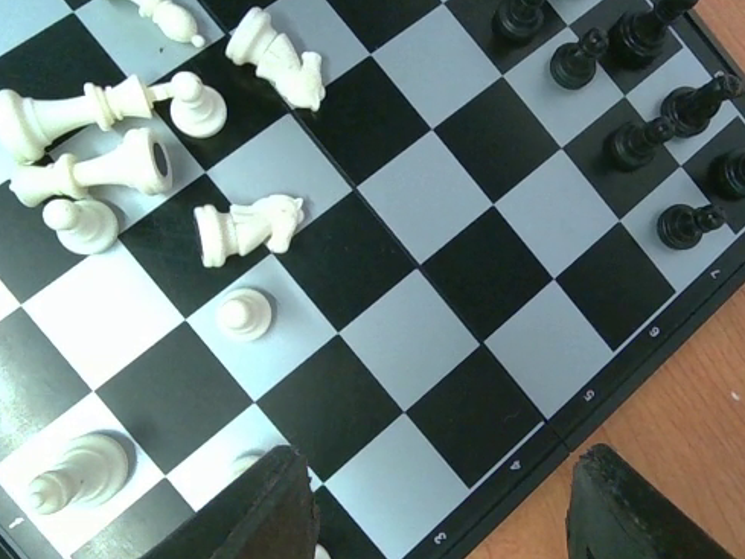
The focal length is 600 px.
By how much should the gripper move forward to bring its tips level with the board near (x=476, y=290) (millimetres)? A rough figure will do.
The approach-axis offset between the TCP and the board near (x=476, y=290) is 98 mm.
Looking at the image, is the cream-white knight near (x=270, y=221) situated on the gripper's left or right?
To bring the tool in line with the cream-white knight near (x=270, y=221), nudge it left.
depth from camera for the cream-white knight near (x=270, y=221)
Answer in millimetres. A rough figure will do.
The cream-white knight near (x=270, y=221) sits 174 mm from the camera.
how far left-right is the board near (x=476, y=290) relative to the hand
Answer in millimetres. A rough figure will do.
The arm's lateral step to align the jaws with the board near (x=476, y=290) is 10 mm right.
